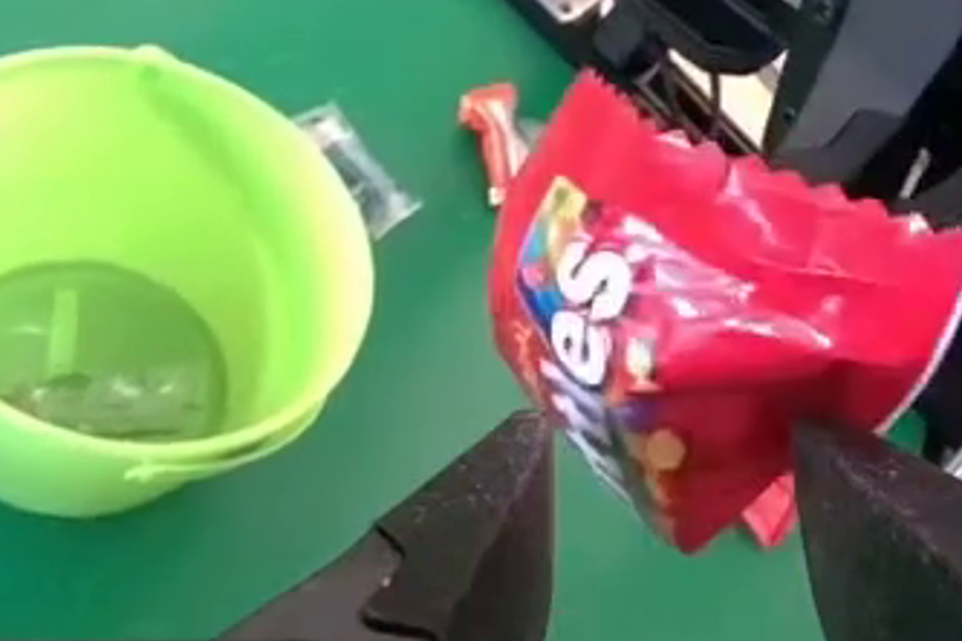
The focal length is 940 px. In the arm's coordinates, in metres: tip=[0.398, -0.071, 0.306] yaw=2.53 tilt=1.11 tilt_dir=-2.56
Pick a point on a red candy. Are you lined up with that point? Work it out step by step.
Red candy: pixel (723, 304)
Going straight down, the gripper lands at: (633, 478)
Gap right in the image ≈ -0.004 m
Gap up in the image ≈ 0.012 m
Image right, in the arm's axes = (cos(yaw), sin(yaw)) = (cos(2.53), sin(2.53)) = (-0.819, 0.574)
Image up, in the arm's axes = (-sin(yaw), cos(yaw)) = (-0.574, -0.819)
Move = gap right · image right + gap up · image up = -0.004 · (-0.819, 0.574) + 0.012 · (-0.574, -0.819) = (-0.004, -0.012) m
Goal = tip + move = (0.398, -0.071) + (-0.004, -0.012) = (0.394, -0.083) m
Distance to move = √((-0.004)² + (-0.012)²) = 0.013 m
Lined up (within 0.02 m)? 0.013 < 0.02, so yes
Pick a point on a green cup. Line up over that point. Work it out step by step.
Green cup: pixel (114, 238)
Going straight down, the gripper lands at: (633, 478)
Gap right in the image ≈ -0.050 m
Gap up in the image ≈ 0.197 m
Image right, in the arm's axes = (cos(yaw), sin(yaw)) = (cos(2.53), sin(2.53)) = (-0.819, 0.574)
Image up, in the arm's axes = (-sin(yaw), cos(yaw)) = (-0.574, -0.819)
Move = gap right · image right + gap up · image up = -0.050 · (-0.819, 0.574) + 0.197 · (-0.574, -0.819) = (-0.072, -0.190) m
Goal = tip + move = (0.398, -0.071) + (-0.072, -0.190) = (0.326, -0.261) m
Distance to move = √((-0.072)² + (-0.190)²) = 0.203 m
Lined up already (within 0.02 m)? 0.203 ≥ 0.02, so no
